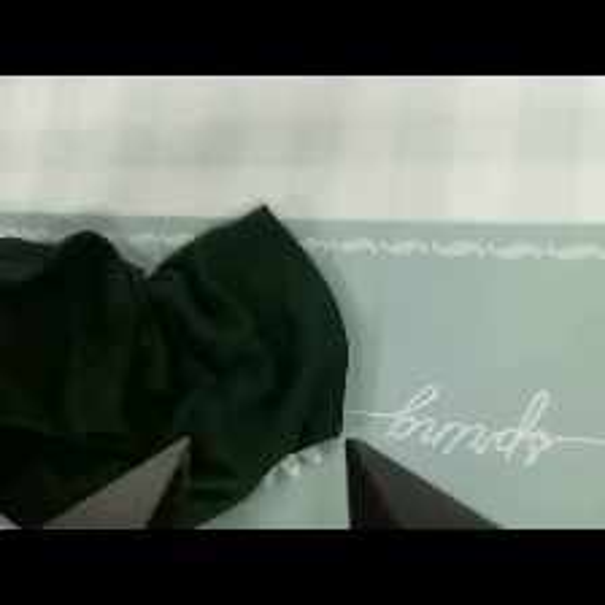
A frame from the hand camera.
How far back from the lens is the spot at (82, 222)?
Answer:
From the lens, the spot at (82, 222) is about 20.6in away.
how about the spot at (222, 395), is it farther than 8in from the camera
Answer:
yes
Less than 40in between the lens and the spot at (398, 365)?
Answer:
yes
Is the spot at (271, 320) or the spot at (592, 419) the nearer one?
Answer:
Looking at the spot at (271, 320) and the spot at (592, 419), the camera sits closer to the spot at (592, 419).
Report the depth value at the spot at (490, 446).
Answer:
The picture puts the spot at (490, 446) at a depth of 15.1in.
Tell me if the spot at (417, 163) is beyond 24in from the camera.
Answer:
no
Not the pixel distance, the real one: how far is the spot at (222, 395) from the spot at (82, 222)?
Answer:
The distance of the spot at (222, 395) from the spot at (82, 222) is about 8.3in.
